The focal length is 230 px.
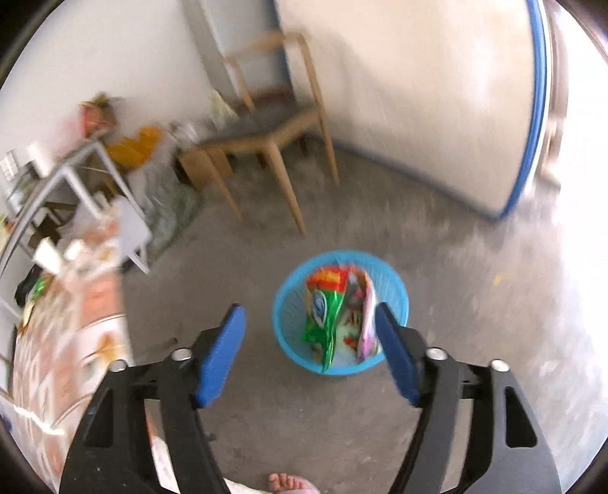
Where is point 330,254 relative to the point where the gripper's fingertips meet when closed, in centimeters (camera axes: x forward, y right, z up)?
(38.1, 4.2, 2.7)

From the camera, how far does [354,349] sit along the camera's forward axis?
1.254 ft

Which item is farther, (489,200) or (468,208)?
(468,208)

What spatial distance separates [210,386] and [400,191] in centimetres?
99.8

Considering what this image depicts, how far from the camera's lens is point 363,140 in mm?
1095

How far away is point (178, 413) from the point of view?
0.05 m

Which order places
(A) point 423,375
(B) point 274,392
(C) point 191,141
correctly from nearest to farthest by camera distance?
(A) point 423,375
(B) point 274,392
(C) point 191,141

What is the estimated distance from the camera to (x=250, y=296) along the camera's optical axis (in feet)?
2.44

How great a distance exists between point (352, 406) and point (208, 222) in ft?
3.39

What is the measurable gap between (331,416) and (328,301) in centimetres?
34.6

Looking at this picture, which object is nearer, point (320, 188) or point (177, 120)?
point (320, 188)

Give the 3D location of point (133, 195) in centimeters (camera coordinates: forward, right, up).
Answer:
(125.2, -123.1, 37.7)

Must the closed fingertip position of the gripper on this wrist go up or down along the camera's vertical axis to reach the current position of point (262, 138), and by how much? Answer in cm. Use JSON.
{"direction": "up", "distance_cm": 35.4}

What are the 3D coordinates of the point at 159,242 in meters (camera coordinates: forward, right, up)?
(1.017, -0.778, 0.038)

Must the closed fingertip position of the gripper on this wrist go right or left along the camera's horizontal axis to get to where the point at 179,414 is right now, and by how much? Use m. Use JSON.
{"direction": "left", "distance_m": 0.040}

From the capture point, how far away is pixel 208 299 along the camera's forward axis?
2.533 ft

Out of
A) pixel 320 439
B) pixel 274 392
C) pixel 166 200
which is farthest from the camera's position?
pixel 166 200

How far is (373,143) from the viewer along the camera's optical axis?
41.46 inches

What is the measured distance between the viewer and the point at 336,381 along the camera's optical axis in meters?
0.51

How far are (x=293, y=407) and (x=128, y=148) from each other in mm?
1833

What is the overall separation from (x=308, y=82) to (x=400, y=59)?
0.70m

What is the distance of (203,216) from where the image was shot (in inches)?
45.62

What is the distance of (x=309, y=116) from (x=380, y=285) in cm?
58.9

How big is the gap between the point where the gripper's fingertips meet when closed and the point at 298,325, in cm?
33.4

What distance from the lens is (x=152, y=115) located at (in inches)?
54.67

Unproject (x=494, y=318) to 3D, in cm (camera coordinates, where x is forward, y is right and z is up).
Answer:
(48.4, 51.4, -19.2)

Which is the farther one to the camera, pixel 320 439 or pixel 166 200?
pixel 166 200
